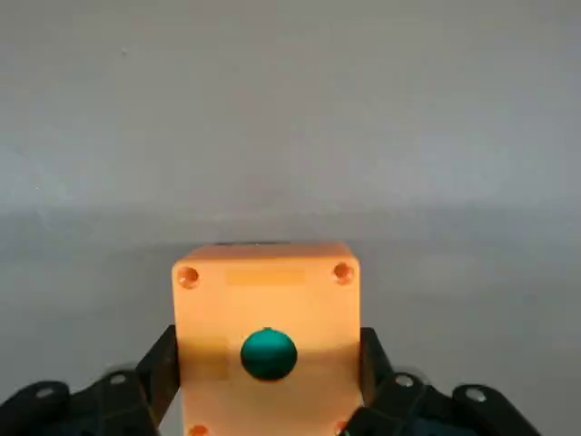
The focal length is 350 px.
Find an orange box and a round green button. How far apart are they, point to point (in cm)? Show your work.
Orange box: pixel (291, 294), depth ~ 13.7 cm
Round green button: pixel (269, 353), depth ~ 14.1 cm
Difference across the image ~ 2.6 cm
Depth difference = 14.1 - 13.7 = 0.4 cm
Total distance = sqrt(difference across the image**2 + depth difference**2) = sqrt(2.6**2 + 0.4**2) = 2.6 cm
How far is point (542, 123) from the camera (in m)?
0.222
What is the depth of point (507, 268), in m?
0.224
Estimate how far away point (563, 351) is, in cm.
23.0
